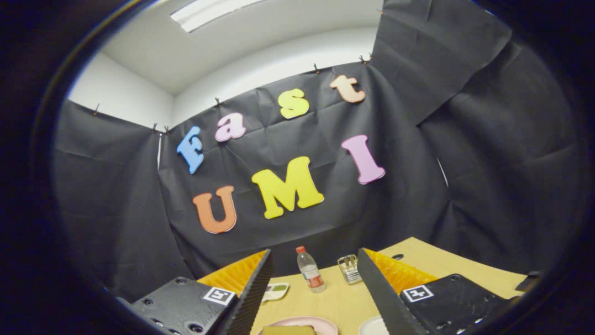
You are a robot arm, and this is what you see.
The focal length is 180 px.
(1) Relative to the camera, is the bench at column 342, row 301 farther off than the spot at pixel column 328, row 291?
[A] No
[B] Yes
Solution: A
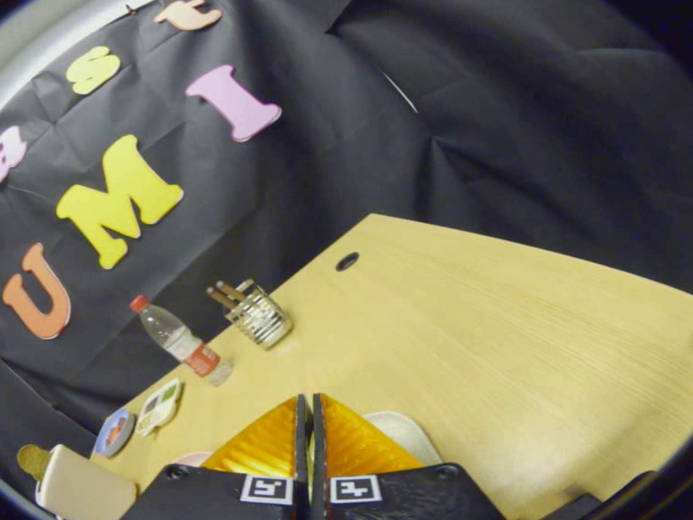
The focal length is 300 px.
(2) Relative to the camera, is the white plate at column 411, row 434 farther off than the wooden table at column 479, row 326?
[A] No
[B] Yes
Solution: A
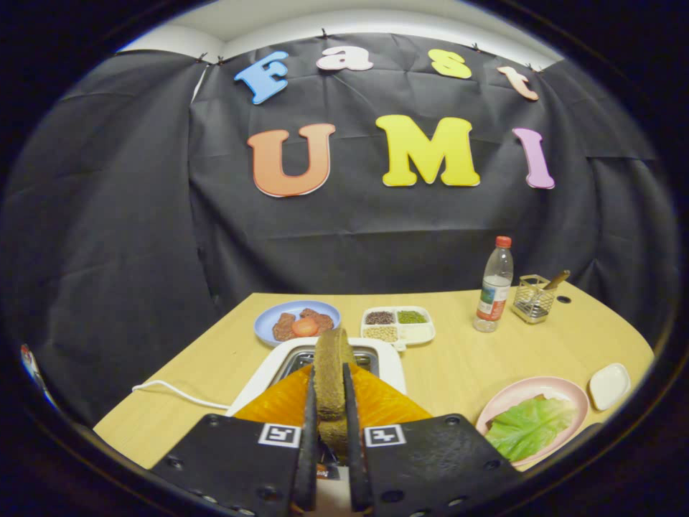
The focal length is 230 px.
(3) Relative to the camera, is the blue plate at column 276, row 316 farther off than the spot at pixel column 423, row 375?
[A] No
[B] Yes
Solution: B
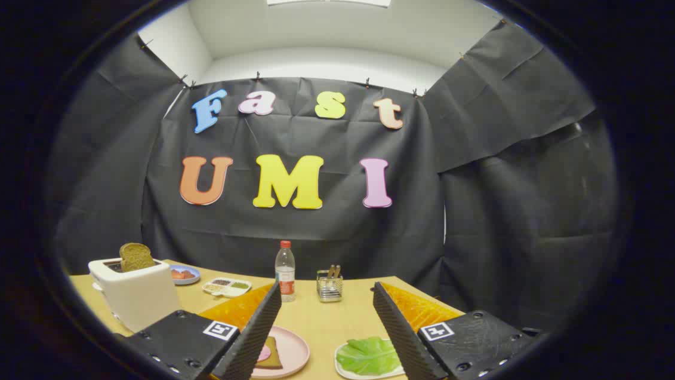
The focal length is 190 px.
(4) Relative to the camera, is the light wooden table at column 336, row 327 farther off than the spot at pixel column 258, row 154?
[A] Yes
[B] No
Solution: B
